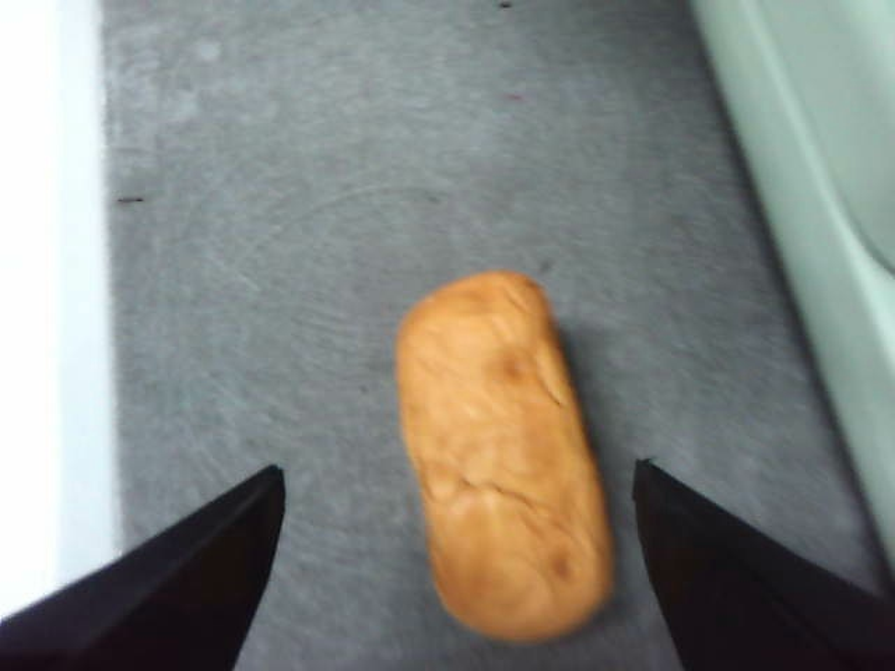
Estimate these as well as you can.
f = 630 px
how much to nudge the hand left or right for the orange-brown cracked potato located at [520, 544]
0.013 m right.
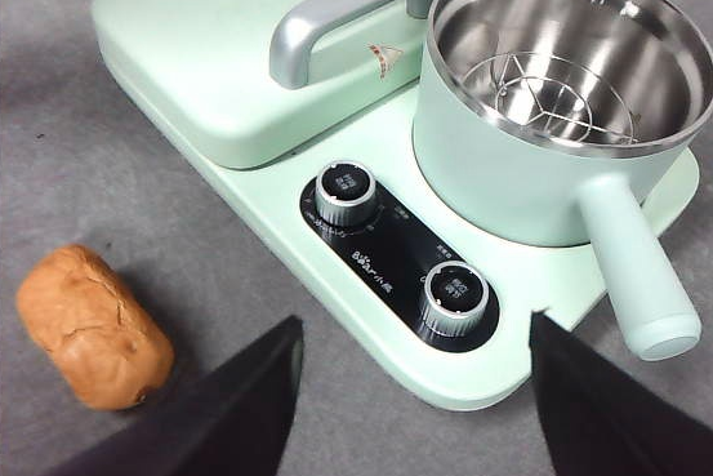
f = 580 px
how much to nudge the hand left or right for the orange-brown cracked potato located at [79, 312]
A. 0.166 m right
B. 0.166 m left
B
